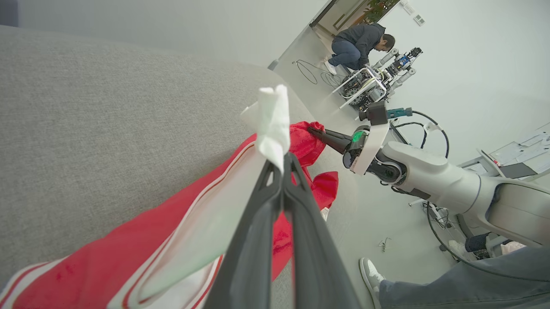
Prompt: Which sits closer to the camera, pixel (80,126) or pixel (230,42), in this frame?
Response: Pixel (80,126)

Prompt: Is pixel (502,62) more remote from the camera than pixel (209,131)?
Response: Yep

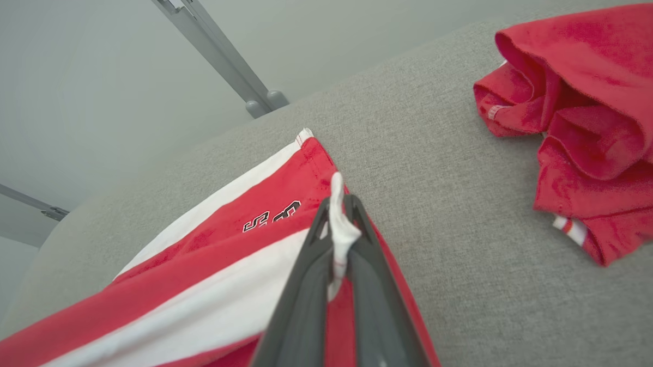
Prompt: Which sits closer to the camera, pixel (501,63) or pixel (604,273), in this frame?
Response: Pixel (604,273)

Prompt: Is pixel (629,207) more remote from the camera than pixel (458,170)?
Response: Nope

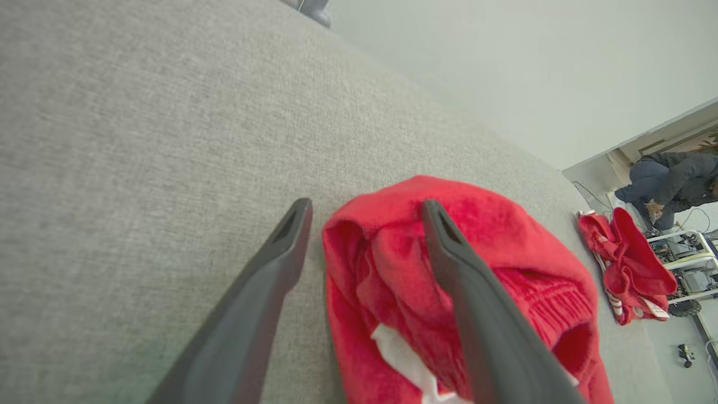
Prompt: Which sits closer to the camera, pixel (370,92) or pixel (373,180), in this frame?
Response: Pixel (373,180)

Prompt: Is pixel (343,389) more remote from the camera than pixel (81,308)?
Response: Yep

